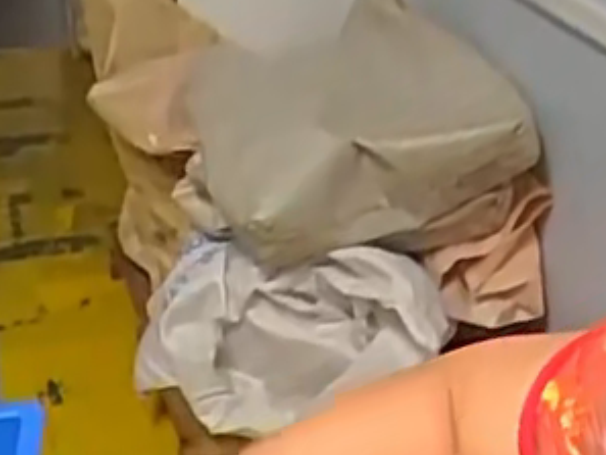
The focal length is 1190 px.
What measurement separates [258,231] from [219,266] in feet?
0.528

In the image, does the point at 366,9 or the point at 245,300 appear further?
the point at 366,9

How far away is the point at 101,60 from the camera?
101.99 inches

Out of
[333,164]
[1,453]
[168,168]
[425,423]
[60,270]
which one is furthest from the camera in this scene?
[60,270]

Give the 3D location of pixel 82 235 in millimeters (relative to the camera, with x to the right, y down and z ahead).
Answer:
(-540, 20, 2935)

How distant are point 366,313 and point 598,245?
0.414 metres

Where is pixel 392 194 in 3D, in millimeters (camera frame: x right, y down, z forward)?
(138, -50, 1820)

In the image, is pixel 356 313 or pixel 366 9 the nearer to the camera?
pixel 356 313

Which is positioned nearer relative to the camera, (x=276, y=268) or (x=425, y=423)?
(x=425, y=423)

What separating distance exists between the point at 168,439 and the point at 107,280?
65.1 cm

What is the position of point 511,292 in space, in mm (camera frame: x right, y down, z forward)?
(336, 105, 1915)

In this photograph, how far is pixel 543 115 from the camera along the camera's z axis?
72.22 inches

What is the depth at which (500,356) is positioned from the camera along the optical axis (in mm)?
420

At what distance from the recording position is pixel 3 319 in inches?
99.25

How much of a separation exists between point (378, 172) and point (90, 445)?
72.1 centimetres

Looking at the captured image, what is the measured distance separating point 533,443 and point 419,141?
1459 mm

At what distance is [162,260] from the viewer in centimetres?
228.6

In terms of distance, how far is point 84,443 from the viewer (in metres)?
2.082

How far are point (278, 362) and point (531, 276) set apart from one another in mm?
431

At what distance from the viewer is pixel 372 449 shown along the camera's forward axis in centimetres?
39.7

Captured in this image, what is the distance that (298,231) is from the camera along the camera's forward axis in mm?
1758

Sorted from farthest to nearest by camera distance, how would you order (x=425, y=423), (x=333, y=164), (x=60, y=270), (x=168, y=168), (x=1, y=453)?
(x=60, y=270)
(x=168, y=168)
(x=333, y=164)
(x=1, y=453)
(x=425, y=423)

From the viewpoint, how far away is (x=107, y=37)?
2537mm
